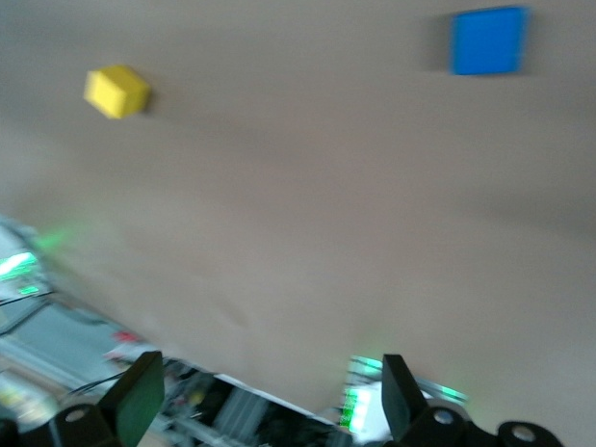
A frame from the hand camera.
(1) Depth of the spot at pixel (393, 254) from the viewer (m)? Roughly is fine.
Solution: Roughly 0.52 metres from the viewpoint.
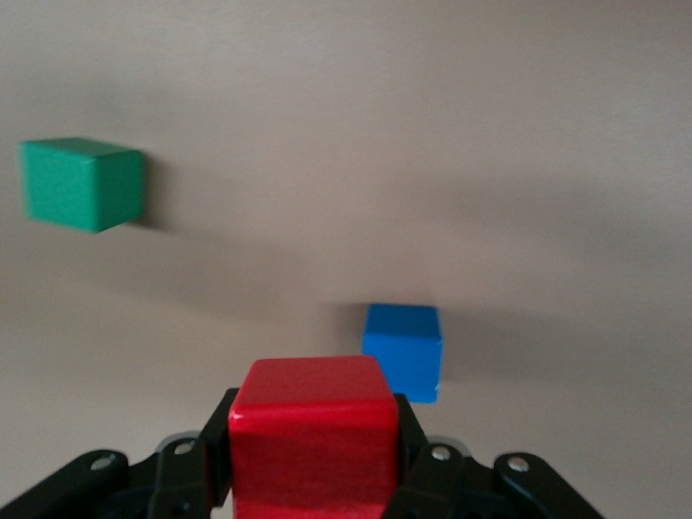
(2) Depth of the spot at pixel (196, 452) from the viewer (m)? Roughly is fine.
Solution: Roughly 0.11 metres from the viewpoint.
